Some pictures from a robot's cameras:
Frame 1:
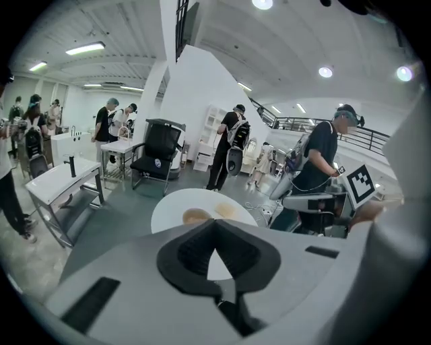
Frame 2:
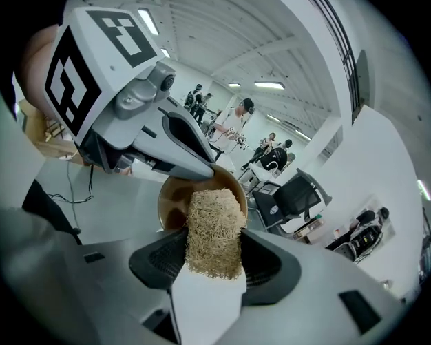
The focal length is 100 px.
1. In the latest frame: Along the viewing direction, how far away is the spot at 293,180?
approx. 1.31 m
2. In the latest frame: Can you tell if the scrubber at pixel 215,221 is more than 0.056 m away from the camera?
yep
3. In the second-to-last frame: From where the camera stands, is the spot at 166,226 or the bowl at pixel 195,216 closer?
the spot at 166,226
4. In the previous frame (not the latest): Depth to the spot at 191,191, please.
approx. 0.59 m
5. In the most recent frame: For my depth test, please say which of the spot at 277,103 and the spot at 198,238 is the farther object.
the spot at 277,103
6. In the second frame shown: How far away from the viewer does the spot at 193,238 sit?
approx. 0.08 m
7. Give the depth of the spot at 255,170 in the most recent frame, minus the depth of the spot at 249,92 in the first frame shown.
-4.43 m
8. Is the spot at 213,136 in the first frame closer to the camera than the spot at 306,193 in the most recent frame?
nope
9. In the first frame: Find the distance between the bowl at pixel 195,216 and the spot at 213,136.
approx. 2.92 m
